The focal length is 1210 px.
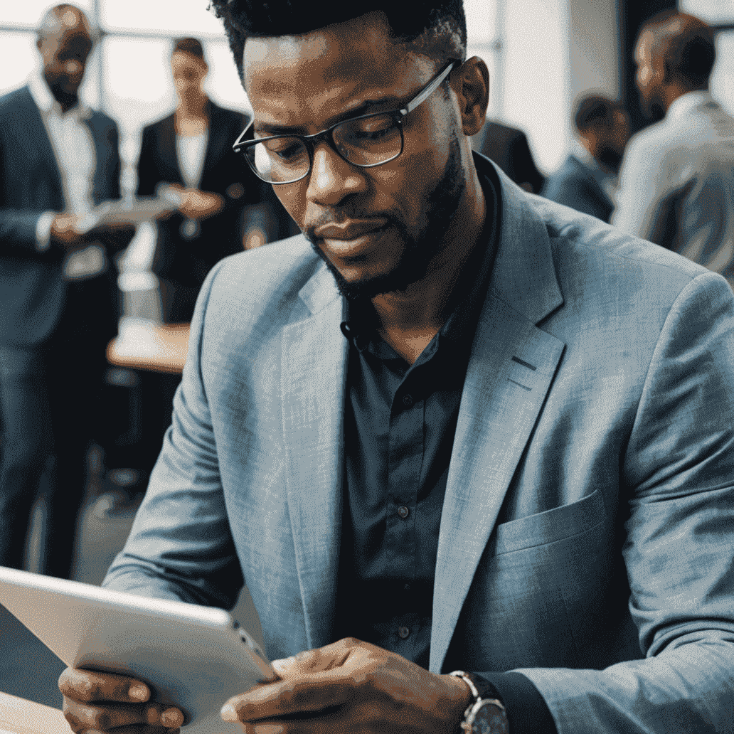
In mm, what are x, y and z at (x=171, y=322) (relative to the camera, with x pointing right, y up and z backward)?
(-835, 190, -5127)

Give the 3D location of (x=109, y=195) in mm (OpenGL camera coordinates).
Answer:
(-819, 545, -3820)

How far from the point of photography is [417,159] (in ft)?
3.83

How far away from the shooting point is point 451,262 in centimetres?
129

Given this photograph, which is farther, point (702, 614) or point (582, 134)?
point (582, 134)

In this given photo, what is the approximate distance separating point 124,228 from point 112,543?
1696 mm

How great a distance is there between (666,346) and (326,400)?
0.37 m

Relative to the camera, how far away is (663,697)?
0.98 m

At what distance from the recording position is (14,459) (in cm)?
341

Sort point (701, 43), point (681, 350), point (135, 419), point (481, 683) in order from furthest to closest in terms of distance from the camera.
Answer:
1. point (135, 419)
2. point (701, 43)
3. point (681, 350)
4. point (481, 683)

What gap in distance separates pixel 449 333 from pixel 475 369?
0.21ft

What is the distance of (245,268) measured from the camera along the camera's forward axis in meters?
1.47

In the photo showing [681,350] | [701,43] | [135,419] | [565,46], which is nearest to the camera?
[681,350]

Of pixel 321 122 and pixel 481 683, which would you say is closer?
pixel 481 683

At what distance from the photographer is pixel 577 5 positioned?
29.9ft

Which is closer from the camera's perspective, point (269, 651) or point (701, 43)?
point (269, 651)

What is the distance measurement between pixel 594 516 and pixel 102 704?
467mm

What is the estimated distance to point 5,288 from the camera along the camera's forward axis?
346 centimetres

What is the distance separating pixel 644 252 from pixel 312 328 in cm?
38

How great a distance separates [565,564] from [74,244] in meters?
2.54

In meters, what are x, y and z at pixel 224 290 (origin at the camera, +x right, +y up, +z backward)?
(-0.17, 0.09, -1.46)

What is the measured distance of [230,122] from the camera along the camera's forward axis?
4893 mm

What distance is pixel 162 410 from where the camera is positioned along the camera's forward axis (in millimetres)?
4937
